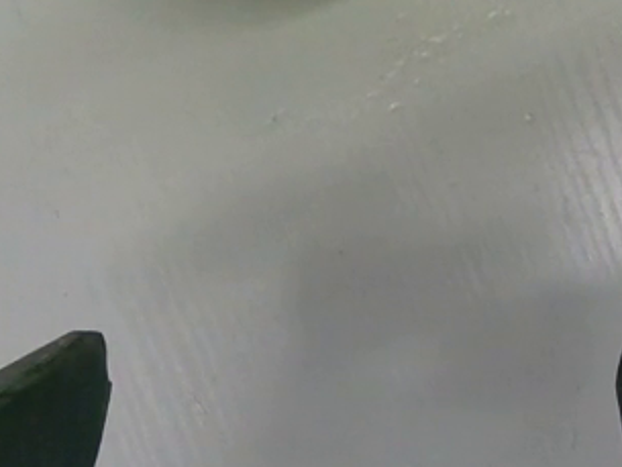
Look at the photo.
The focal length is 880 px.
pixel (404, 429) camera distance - 24 cm
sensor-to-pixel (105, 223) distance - 26 cm
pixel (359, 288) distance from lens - 24 cm
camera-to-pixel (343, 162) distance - 24 cm
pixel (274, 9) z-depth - 24 cm
